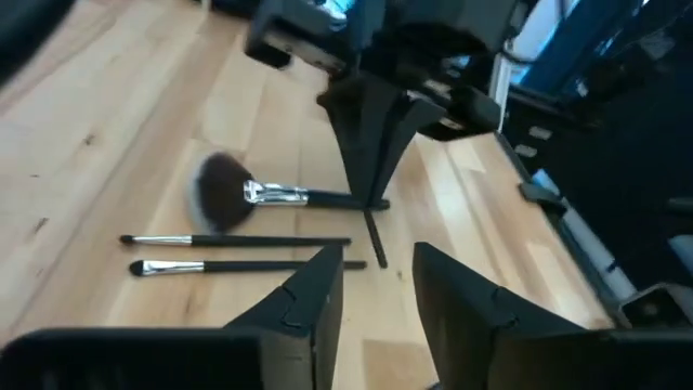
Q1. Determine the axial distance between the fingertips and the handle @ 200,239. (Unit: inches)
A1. 3.8 inches

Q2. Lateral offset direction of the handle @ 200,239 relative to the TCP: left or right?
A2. left

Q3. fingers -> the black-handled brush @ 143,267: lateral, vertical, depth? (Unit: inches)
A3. left 4.9 inches; down 1.8 inches; forward 2.8 inches

